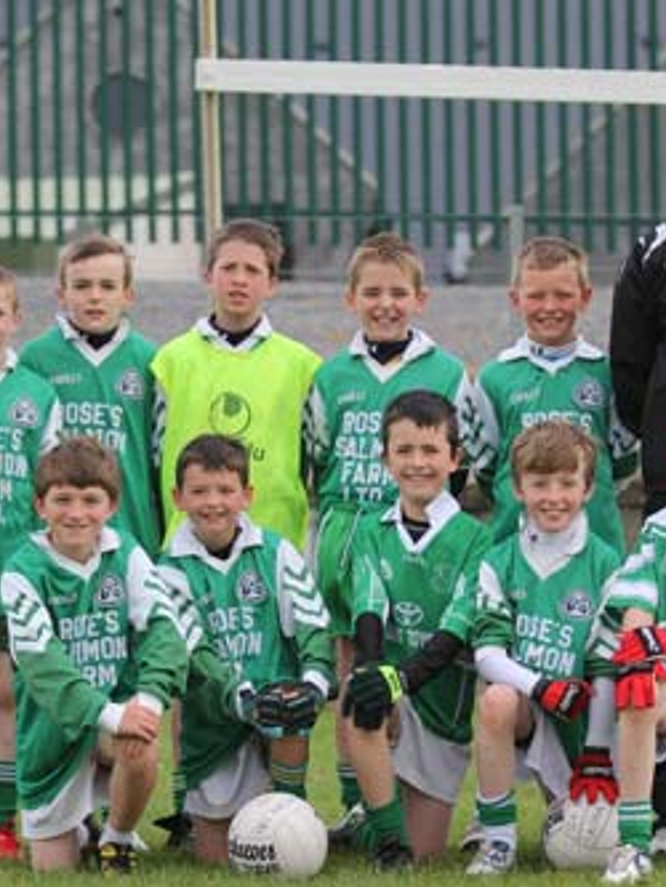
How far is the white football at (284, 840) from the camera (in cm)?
835.2
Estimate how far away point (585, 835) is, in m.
8.336
